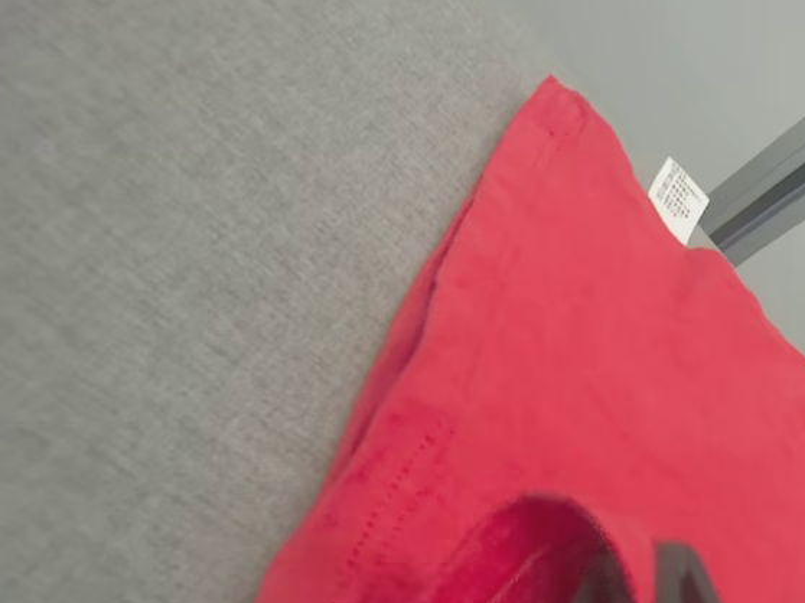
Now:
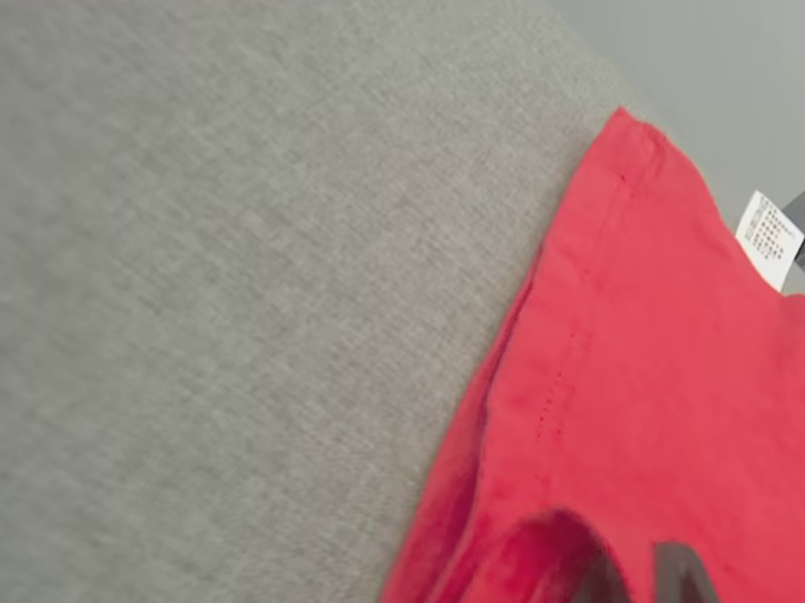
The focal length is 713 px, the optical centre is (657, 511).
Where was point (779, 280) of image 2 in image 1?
[685, 235]
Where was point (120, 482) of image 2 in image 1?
[170, 288]
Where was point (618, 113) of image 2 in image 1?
[548, 80]
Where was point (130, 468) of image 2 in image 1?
[177, 280]
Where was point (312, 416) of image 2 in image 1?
[304, 269]
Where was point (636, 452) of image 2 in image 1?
[553, 339]
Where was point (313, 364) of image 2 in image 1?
[305, 233]
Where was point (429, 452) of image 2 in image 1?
[391, 310]
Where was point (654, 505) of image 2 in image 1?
[566, 379]
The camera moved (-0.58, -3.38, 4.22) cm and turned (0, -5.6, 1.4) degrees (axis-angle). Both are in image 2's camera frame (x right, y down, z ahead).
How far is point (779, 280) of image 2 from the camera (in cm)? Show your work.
Match in image 1: (685, 235)
Lens distortion: small
Corrected for the turn = (685, 235) rotated by (0, 5.6, -1.4) degrees = (748, 231)
Parallax in y = 231 - 280 = -49 px
Pixels from centre = 231 - 511 = -280 px
Depth = (focal length * move down - pixels from centre * move ahead) / parallax = (713 * (-3.38) - (-280) * 4.22) / (-49) = (-2409.94 - (-1181.6)) / (-49) = -1228.34 / (-49) = 25.1 cm
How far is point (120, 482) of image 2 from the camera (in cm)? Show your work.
Match in image 1: (170, 288)
Lens distortion: too large to triangulate
Depth by eye ≈ 8.9 cm
